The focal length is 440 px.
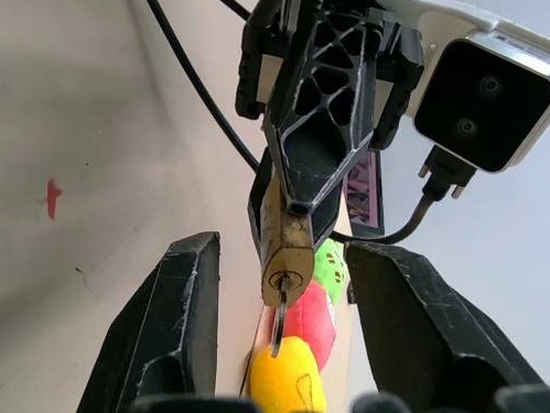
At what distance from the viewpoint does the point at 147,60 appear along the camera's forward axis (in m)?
0.23

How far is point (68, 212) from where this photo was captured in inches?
6.44

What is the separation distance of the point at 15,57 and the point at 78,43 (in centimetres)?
3.6

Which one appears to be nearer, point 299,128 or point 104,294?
point 299,128

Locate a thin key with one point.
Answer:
(279, 329)

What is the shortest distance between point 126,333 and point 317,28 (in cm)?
9.6

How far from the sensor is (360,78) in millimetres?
113

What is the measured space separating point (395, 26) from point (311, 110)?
0.188 feet

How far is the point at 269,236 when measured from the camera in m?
0.10

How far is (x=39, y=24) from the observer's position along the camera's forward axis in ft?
0.52

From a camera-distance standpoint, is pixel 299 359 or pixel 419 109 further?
pixel 299 359

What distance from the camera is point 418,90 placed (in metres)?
0.17

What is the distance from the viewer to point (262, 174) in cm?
13.1

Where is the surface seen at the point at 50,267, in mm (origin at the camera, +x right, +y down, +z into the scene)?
(-81, 22, 152)

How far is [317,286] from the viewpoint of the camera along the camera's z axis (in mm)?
412

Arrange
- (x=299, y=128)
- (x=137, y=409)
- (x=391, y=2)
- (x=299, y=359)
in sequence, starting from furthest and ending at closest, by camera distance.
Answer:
(x=299, y=359), (x=391, y=2), (x=299, y=128), (x=137, y=409)

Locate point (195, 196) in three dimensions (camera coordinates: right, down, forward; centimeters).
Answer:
(-4.8, -0.6, 26.3)

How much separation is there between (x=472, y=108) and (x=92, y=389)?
15.5 centimetres
